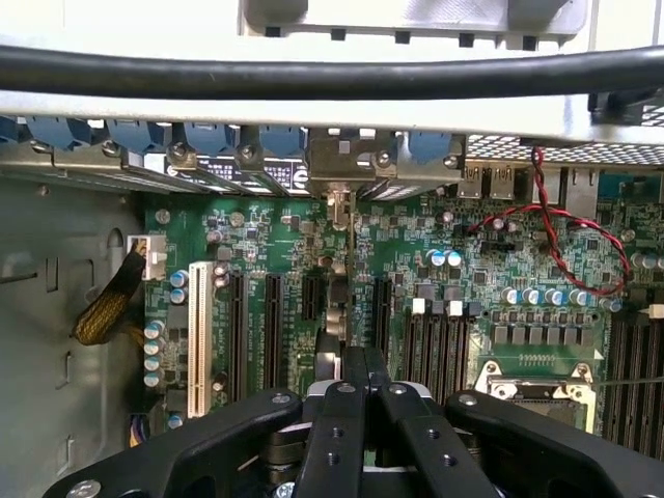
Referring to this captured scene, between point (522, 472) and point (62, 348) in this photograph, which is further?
point (62, 348)

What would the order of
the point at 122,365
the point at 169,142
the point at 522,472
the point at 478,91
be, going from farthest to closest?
the point at 122,365
the point at 169,142
the point at 522,472
the point at 478,91

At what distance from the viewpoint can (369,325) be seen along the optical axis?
0.776ft

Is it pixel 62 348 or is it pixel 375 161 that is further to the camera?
pixel 62 348

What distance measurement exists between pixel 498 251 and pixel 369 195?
0.300ft

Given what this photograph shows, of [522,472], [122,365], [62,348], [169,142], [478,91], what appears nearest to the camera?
[478,91]

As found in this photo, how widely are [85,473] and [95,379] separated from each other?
14.6 centimetres

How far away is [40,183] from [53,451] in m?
0.111

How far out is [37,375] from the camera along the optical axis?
0.518 feet

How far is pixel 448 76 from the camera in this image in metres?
0.071

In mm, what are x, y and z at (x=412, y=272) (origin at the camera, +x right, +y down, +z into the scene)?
(47, 11, 236)

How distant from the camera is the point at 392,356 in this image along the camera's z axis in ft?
0.780

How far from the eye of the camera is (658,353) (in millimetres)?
241

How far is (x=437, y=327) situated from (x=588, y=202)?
102 mm

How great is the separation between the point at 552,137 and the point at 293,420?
3.45 inches

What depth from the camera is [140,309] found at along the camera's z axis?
0.764ft

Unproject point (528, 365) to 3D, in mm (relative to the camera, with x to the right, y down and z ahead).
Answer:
(117, 66, 241)

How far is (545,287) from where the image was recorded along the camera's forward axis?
239 millimetres

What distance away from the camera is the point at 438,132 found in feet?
0.270

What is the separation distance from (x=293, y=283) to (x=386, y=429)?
139 millimetres

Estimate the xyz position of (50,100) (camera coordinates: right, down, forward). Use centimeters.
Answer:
(-5.3, -2.9, 7.6)

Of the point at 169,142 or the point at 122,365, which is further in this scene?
the point at 122,365

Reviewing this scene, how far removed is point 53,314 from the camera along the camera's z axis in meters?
0.167
